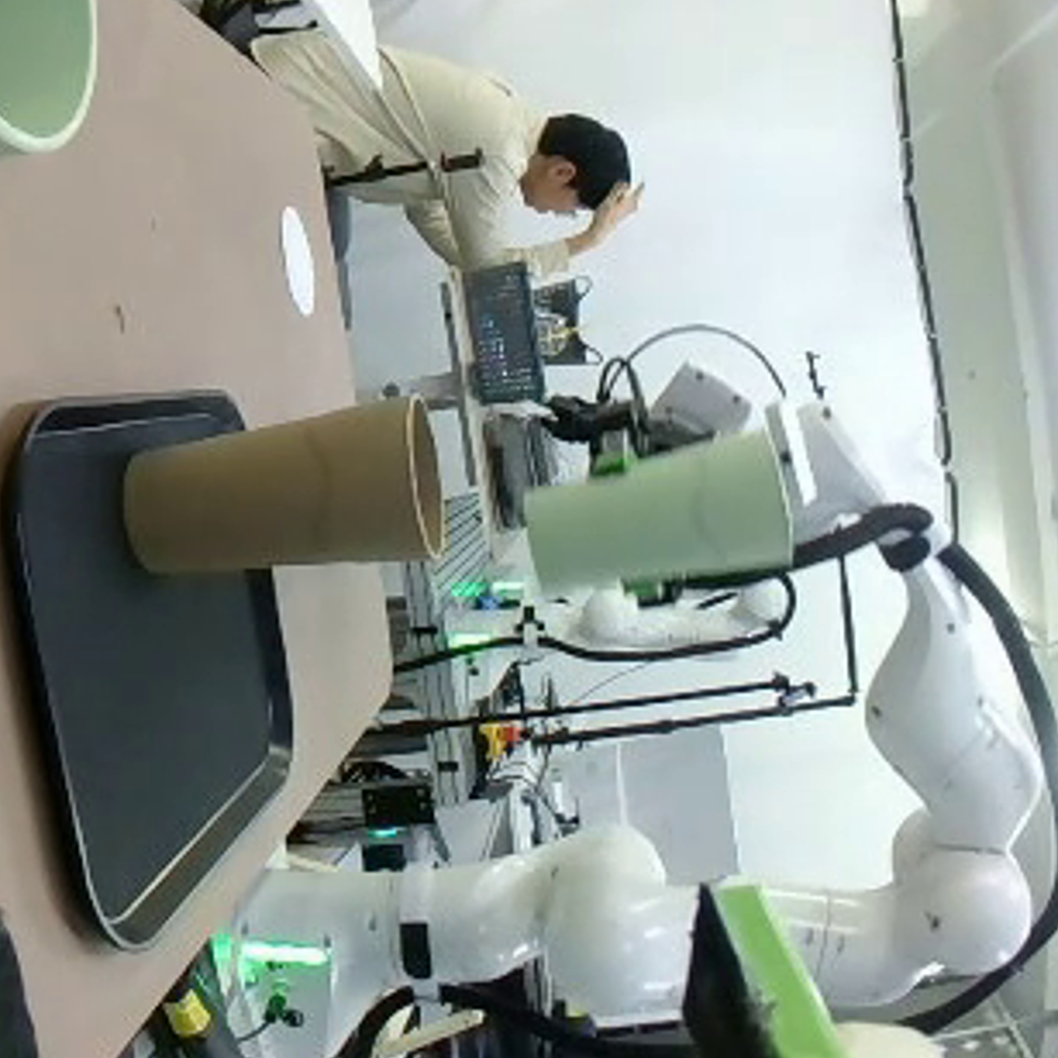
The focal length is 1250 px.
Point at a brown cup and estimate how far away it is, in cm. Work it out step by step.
Position in the image: (332, 487)
Edges: (278, 428), (287, 562)
Span in the image = sqrt((287 - 278)**2 + (562 - 428)**2) = 134 px
Actual span ~ 6.7 cm
Depth = focal length * actual span / span in the image = 1250 * 6.7 / 134 = 62.5 cm
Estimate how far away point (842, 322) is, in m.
3.586
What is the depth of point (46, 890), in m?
0.511
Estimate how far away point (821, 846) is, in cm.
346.1
